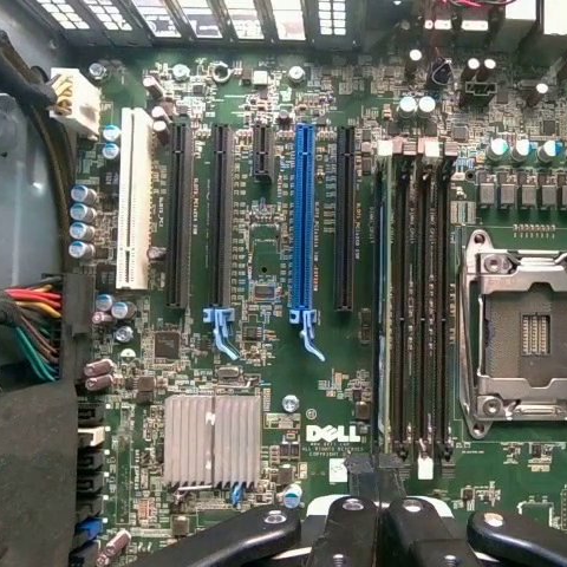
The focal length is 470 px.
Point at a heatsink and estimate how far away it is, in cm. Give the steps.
Pixel: (212, 448)
Opposite edges: (164, 441), (260, 441)
Apparent size = 260 − 164 = 96 px
Physical size ≈ 4.5 cm
Depth = focal length × physical size ÷ apparent size = 470 × 4.5 ÷ 96 = 22.0 cm
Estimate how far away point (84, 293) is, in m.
0.22
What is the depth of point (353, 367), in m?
0.23
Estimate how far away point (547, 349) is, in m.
0.23
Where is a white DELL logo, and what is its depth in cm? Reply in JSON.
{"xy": [330, 434], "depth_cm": 23.2}
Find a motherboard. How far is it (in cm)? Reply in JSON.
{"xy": [371, 254], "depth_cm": 23.6}
